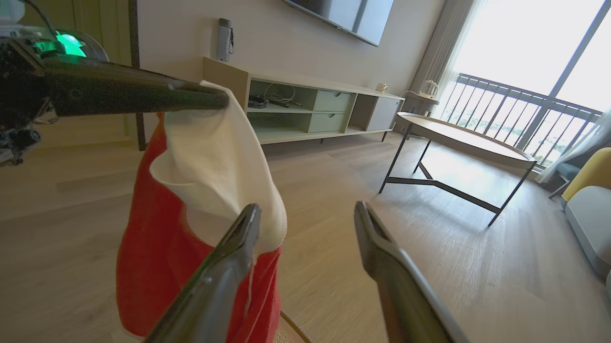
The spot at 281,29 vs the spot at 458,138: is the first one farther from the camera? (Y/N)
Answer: Y.
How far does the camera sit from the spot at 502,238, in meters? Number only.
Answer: 1.30
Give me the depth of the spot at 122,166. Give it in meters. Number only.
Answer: 1.12
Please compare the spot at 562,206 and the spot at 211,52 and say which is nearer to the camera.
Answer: spot at 211,52
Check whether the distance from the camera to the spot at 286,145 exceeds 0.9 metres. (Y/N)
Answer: Y.
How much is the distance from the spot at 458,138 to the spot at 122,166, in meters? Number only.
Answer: 1.64
